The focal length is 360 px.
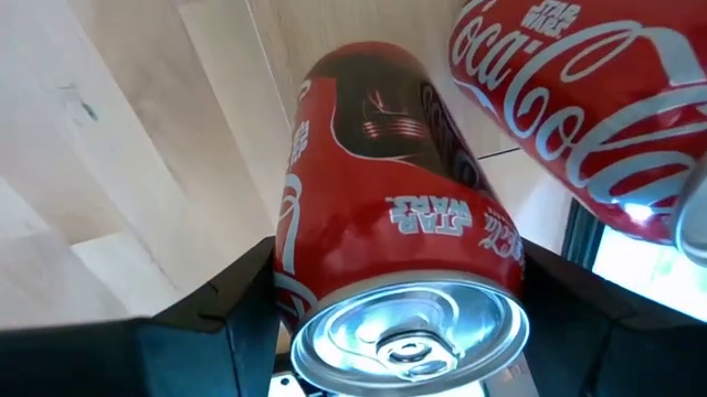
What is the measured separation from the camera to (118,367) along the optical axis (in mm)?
42

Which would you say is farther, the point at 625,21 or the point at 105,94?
the point at 105,94

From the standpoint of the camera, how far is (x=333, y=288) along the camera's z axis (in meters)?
0.072

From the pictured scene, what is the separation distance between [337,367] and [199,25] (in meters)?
0.183

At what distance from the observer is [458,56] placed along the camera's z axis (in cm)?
14.0

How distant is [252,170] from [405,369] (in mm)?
182

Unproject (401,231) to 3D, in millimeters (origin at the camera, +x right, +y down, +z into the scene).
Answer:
(10, 7, 72)

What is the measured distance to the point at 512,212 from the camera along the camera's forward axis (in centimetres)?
29.6

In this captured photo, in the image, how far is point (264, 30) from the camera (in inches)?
7.61

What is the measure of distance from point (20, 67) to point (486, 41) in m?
0.229

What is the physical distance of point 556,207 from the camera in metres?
0.300

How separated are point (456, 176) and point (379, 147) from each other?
0.020 metres

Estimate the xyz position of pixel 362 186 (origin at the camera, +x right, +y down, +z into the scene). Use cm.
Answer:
(0.2, -0.3, 8.0)

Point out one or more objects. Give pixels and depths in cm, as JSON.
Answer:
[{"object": "red Coca-Cola can", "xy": [387, 231], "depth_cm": 7.2}]

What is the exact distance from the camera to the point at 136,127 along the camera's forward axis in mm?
212

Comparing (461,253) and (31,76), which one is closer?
(461,253)

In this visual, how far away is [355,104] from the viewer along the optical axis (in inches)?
4.15

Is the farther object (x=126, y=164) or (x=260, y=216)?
(x=260, y=216)
